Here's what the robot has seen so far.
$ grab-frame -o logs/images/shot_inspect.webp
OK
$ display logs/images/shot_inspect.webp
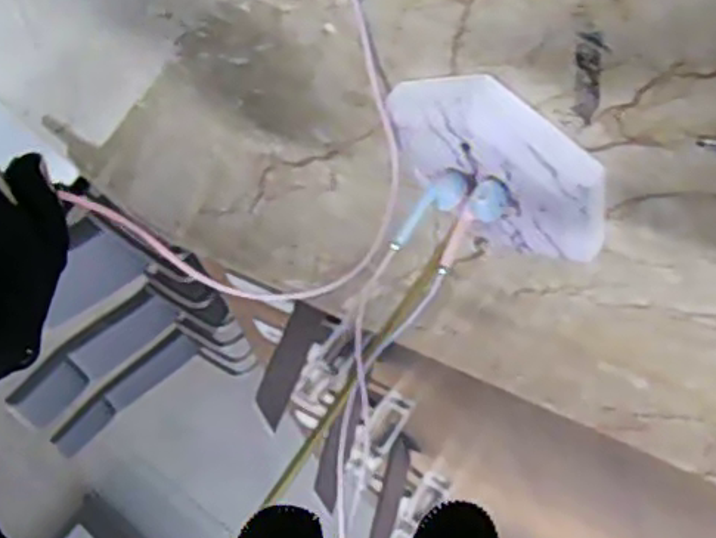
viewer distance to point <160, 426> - 0.860 m
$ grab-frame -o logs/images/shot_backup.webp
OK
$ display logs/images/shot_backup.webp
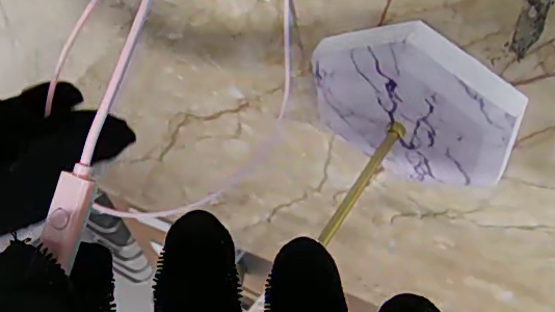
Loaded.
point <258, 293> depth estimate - 0.650 m
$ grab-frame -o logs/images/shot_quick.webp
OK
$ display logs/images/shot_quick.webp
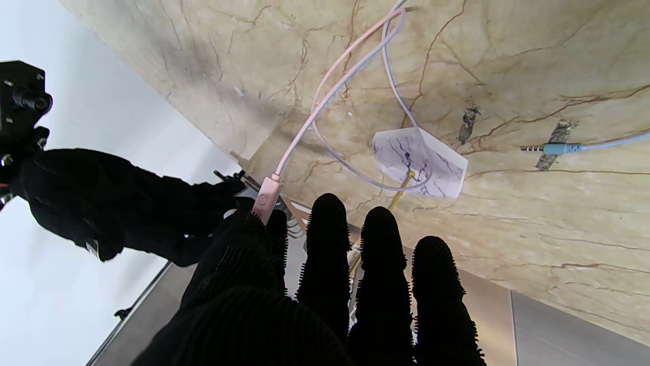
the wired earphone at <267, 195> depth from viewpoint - 0.122 m
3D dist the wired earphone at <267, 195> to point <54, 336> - 2.040 m
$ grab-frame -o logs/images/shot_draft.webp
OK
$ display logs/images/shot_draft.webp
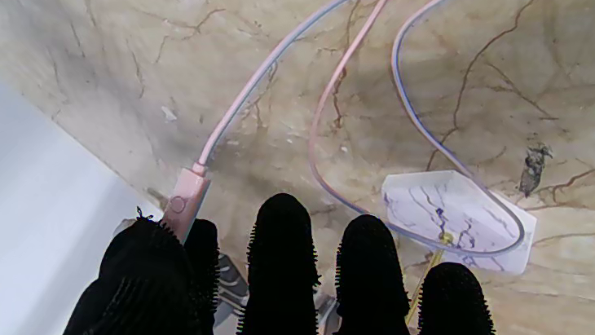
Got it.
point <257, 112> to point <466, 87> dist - 0.162 m
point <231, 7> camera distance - 0.246 m
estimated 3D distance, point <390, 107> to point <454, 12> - 0.071 m
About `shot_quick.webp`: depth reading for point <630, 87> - 0.127 m
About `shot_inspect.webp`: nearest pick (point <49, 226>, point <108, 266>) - point <49, 226>
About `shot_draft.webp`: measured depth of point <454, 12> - 0.177 m
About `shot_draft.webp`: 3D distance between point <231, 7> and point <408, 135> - 0.120 m
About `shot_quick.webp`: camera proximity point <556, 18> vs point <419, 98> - point <556, 18>
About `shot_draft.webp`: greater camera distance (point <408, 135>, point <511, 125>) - point <408, 135>
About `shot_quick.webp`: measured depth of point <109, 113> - 1.304 m
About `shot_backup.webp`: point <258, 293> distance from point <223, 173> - 0.215 m
